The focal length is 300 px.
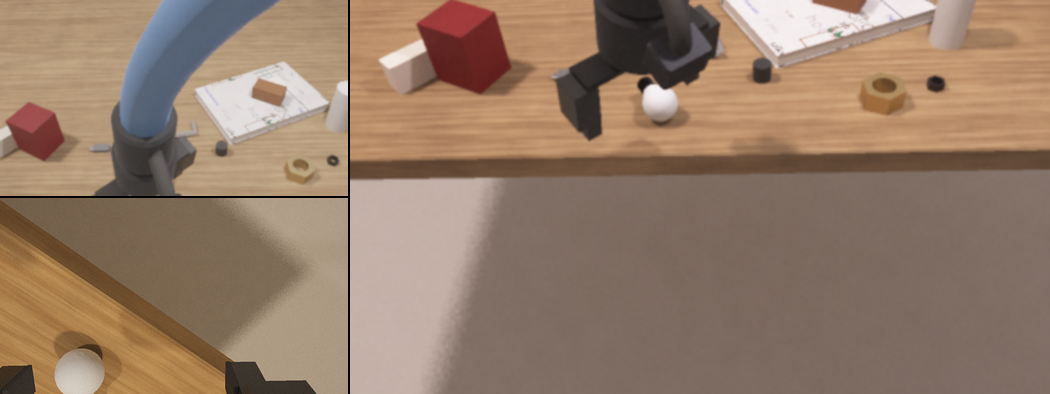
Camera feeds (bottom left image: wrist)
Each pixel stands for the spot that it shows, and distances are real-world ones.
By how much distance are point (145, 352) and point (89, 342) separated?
0.141ft

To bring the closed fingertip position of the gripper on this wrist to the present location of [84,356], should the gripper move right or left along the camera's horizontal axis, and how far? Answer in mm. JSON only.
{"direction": "left", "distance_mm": 41}

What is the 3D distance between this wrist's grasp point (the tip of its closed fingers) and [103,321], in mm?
86

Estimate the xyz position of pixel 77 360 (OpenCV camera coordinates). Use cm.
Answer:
(-6.5, 4.4, 20.6)

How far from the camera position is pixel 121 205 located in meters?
0.93

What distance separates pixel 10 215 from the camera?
0.672ft

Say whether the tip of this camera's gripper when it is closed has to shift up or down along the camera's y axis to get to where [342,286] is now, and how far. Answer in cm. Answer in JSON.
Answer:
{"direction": "up", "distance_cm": 7.0}

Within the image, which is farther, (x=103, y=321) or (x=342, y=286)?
(x=342, y=286)

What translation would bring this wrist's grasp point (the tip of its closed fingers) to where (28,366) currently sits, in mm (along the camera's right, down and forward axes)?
(-45, -5, -3)

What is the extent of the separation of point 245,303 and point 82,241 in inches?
23.33

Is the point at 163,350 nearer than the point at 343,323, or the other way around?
the point at 163,350

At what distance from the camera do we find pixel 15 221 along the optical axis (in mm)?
204

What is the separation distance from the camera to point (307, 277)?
100.5cm

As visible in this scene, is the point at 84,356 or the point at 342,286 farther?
the point at 342,286

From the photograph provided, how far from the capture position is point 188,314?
3.603 feet

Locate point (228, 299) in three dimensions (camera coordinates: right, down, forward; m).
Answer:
(0.191, 0.012, 1.061)

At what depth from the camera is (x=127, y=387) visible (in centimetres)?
24.5

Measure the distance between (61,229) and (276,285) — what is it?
73.3 centimetres

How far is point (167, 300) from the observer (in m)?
1.08

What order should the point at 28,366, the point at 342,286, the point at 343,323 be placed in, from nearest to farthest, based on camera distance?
the point at 28,366, the point at 342,286, the point at 343,323

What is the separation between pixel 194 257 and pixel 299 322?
17.62 inches

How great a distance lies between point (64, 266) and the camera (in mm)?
202

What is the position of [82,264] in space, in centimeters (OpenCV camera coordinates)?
(-6.6, -2.2, 21.8)

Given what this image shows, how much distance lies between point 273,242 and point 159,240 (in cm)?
36.3

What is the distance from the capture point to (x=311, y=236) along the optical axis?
94.3 centimetres

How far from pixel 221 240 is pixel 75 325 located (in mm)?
803

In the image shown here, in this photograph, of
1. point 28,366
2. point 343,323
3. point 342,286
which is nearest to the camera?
point 28,366
